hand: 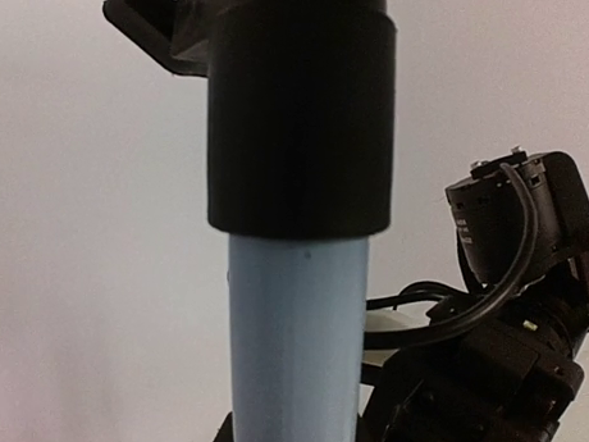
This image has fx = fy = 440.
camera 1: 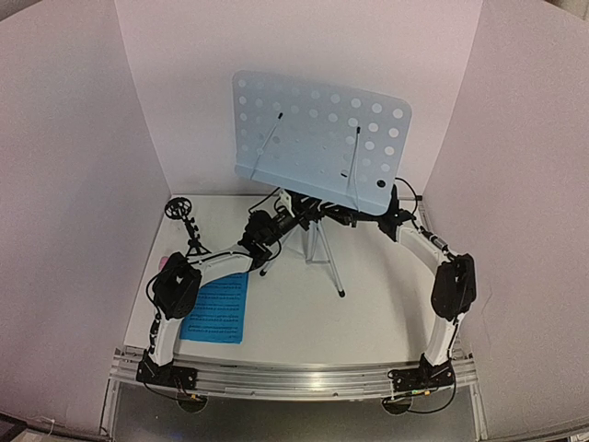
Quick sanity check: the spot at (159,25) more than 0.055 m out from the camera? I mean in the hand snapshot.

yes

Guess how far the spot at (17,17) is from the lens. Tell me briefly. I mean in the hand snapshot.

The camera is 0.311 m from the spot at (17,17).

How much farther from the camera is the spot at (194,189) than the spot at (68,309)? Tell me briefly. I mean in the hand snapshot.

0.125 m behind.

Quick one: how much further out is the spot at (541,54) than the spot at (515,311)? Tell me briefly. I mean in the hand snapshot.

0.278 m behind.

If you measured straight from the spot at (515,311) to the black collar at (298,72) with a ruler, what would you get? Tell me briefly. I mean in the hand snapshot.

About 0.178 m, straight-line.

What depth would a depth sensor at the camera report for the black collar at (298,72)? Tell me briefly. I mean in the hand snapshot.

The depth is 0.044 m.

